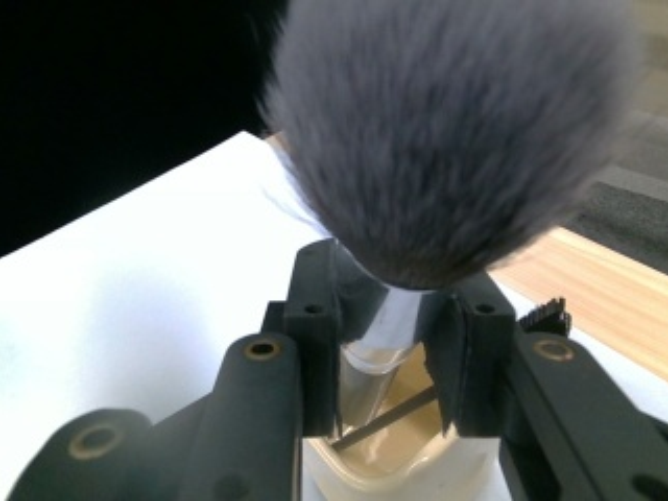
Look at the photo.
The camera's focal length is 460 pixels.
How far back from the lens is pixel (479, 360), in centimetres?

Around 7.6 cm.

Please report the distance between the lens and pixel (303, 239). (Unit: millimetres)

Around 391 mm.

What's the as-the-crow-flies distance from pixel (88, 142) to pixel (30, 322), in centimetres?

Around 46.2 cm.

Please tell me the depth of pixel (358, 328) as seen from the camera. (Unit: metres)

Around 0.088 m.

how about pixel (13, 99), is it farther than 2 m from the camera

No.

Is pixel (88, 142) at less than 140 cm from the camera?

Yes.

